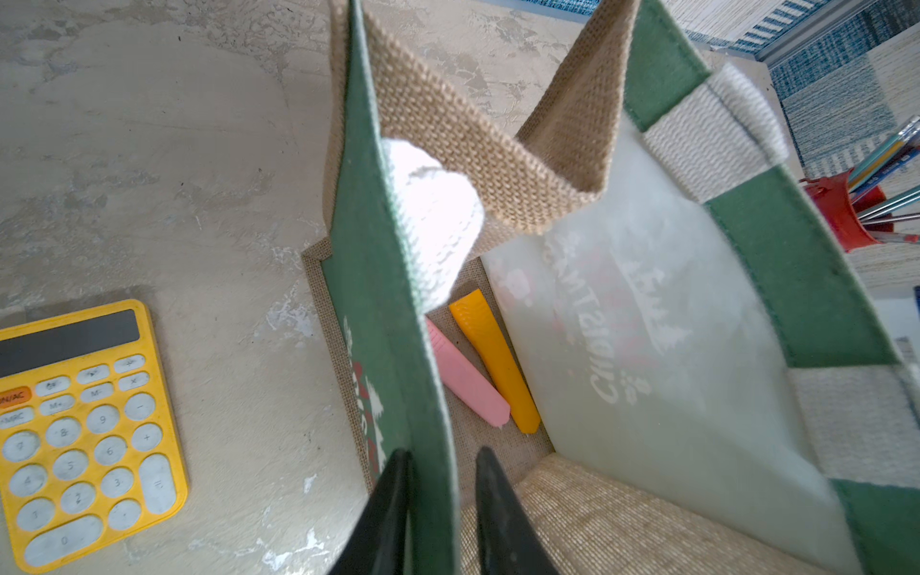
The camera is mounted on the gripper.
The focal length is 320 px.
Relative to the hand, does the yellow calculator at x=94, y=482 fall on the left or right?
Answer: Left, judging by the image.
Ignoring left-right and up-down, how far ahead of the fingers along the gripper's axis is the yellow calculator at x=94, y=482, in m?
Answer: 0.064 m along the approach axis.
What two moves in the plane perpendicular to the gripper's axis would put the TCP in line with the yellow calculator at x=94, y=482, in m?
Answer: It's 0.220 m left and 0.110 m down.
